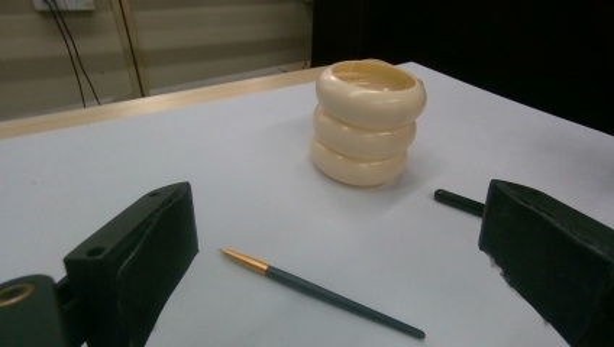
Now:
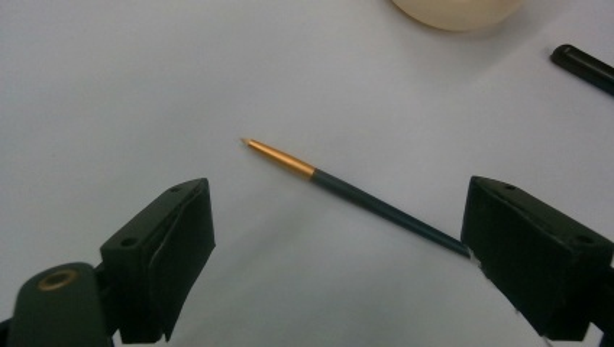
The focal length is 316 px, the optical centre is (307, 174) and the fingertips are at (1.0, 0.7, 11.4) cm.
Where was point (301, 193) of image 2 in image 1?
[260, 285]
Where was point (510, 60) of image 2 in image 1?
[406, 200]
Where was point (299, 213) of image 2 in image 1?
[260, 300]
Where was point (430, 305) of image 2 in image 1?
out of view
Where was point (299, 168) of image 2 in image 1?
[256, 265]
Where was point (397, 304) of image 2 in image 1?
out of view
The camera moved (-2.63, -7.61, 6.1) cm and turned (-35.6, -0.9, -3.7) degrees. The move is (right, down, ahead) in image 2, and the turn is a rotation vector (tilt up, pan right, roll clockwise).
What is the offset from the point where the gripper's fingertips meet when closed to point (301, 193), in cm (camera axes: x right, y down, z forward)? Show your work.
Same point in image 1: (260, 285)
Lens distortion: small
Corrected for the turn = (260, 285) rotated by (35.6, 0.9, 3.7) degrees = (265, 79)
Disparity in y = 79 - 193 = -114 px
Pixels from centre = 79 - 174 = -95 px
Depth = (focal length × move down - pixels from centre × move ahead) / disparity = (316 × (-7.61) - (-95) × 6.1) / (-114) = (-2404.76 - (-579.5)) / (-114) = -1825.26 / (-114) = 16.0 cm
Right of the camera = (x - centre x) × depth / focal length = (301 - 307) × 16.0 / 316 = -0.3 cm
Down from the camera = (y - centre y) × depth / focal length = (193 - 174) × 16.0 / 316 = 1.0 cm
Offset = (right, down, depth) - fingertips = (-0.3, 1.0, 16.0) - (1.0, 0.7, 11.4) = (-1.3, 0.3, 4.6) cm
Would closing now pinch that exact spot? no
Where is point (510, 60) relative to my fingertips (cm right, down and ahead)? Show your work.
Same point in image 1: (406, 200)
Lens distortion: small
Corrected for the turn = (406, 200) rotated by (35.6, 0.9, 3.7) degrees = (432, -7)
Disparity in x = 432 - 510 = -78 px
Pixels from centre = 432 - 307 = 125 px
Depth = (focal length × move right - pixels from centre × move ahead) / disparity = (316 × (-2.63) - 125 × 6.1) / (-78) = (-831.08 - 762.5) / (-78) = -1593.58 / (-78) = 20.4 cm
Right of the camera ≈ 13.3 cm
Down from the camera ≈ -7.5 cm
Offset = (right, down, depth) - fingertips = (13.3, -7.5, 20.4) - (1.0, 0.7, 11.4) = (12.3, -8.2, 9.0) cm
Would closing now pinch that exact spot? no
